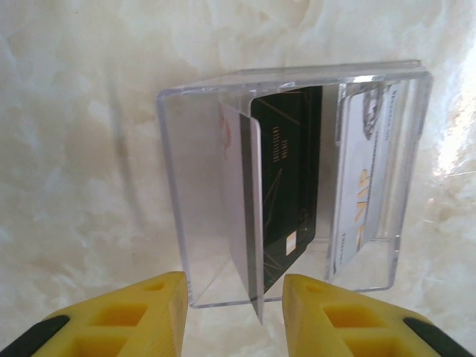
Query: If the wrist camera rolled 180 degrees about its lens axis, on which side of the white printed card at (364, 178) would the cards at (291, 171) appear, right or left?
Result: right
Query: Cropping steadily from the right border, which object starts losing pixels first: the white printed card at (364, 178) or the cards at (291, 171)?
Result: the white printed card
